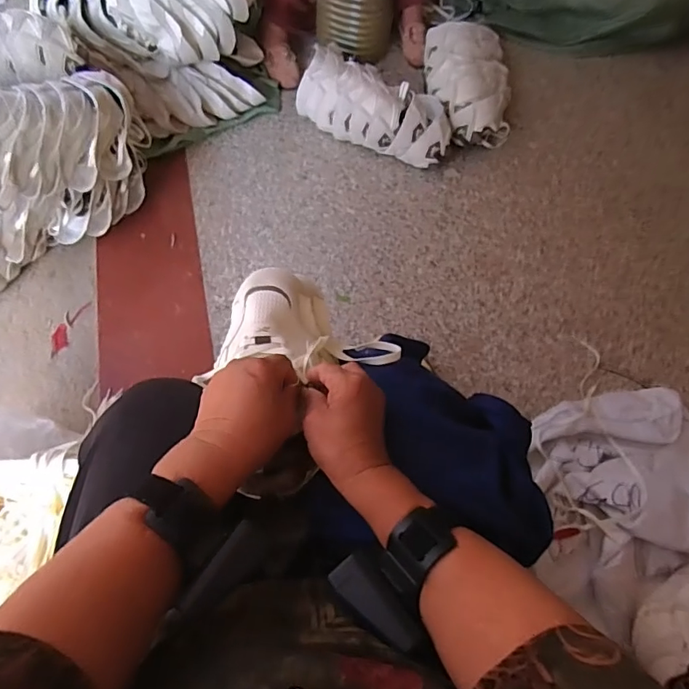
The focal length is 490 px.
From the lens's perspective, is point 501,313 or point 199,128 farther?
point 199,128

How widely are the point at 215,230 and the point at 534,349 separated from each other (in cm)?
72.0

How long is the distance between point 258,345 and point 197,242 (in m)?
0.67

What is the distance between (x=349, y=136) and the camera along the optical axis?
115.3cm

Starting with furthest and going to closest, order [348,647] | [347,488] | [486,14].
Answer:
[486,14]
[347,488]
[348,647]

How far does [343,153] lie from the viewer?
3.903ft

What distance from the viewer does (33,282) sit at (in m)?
1.03

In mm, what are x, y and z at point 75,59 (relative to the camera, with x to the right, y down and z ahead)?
(-492, -522, 899)

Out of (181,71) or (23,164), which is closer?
(23,164)

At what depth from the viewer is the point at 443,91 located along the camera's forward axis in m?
1.17

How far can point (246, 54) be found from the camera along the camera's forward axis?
47.54 inches

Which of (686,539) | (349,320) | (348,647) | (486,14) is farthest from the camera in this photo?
(486,14)

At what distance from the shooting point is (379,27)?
1.28 metres

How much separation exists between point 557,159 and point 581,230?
0.22 meters

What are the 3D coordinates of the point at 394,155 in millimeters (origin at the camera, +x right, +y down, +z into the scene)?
(118, -449, 1166)

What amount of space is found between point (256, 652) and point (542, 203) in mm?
1136

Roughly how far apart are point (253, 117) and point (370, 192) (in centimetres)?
35.6

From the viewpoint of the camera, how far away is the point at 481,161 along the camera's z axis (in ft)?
3.95

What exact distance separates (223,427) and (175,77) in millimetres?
1044

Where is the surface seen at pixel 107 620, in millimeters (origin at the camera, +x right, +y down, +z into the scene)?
(-132, 154, 274)

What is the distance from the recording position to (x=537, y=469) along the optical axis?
2.699 feet

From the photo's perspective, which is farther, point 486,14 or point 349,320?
point 486,14

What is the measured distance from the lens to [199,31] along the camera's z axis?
1030 mm
